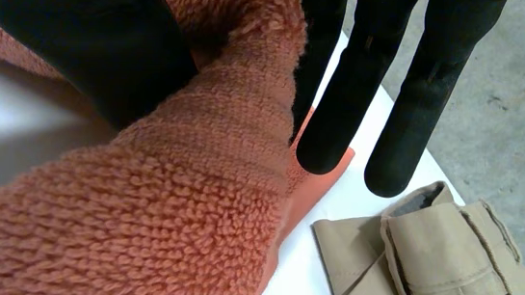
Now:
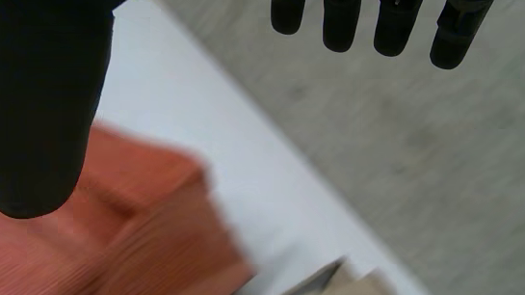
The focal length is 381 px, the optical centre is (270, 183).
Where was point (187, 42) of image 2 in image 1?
out of view
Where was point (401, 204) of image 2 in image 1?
[484, 140]
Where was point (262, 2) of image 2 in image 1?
out of view
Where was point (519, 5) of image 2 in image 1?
out of view
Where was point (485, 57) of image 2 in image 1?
out of view
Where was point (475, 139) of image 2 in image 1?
out of view
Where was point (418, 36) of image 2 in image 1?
out of view
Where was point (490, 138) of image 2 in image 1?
out of view
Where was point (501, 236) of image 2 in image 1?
out of view
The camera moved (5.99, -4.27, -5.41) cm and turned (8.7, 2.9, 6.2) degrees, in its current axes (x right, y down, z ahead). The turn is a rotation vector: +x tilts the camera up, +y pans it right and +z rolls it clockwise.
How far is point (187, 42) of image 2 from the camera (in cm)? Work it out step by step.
Same point in image 1: out of view, so can't triangulate
Depth by eye ≈ 62.4 cm
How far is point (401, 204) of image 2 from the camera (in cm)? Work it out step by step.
Same point in image 1: (484, 140)
Lens distortion: small
Without the rotation = (484, 140) rotated by (-8.7, -2.9, -6.2) degrees = (455, 177)
Shift in x = 455 − 401 = 54 px
Pixels from centre = 455 − 270 = 185 px
Depth = (focal length × move right − pixels from centre × move ahead) ÷ shift = (381 × 5.99 − 185 × (-5.41)) ÷ 54 = (2282.19 − (-1000.85)) ÷ 54 = 3283.04 ÷ 54 = 60.8 cm
